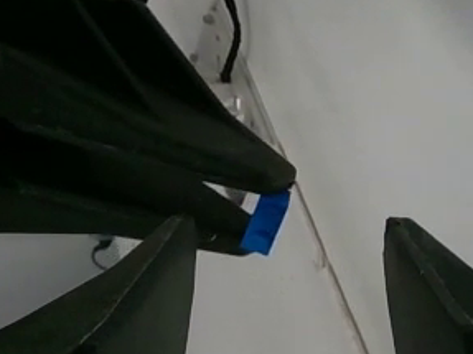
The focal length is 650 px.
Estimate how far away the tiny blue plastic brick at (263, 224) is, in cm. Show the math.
Real size ≈ 1.6 cm
Opposite edges: (254, 250), (277, 192)
Size in the image = sqrt((277 - 254)^2 + (250 - 192)^2) = 62 px
Depth = focal length * real size / size in the image = 650 * 1.6 / 62 = 16.8 cm
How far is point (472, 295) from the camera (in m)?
0.095
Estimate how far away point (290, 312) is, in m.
0.597
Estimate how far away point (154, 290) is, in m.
0.103
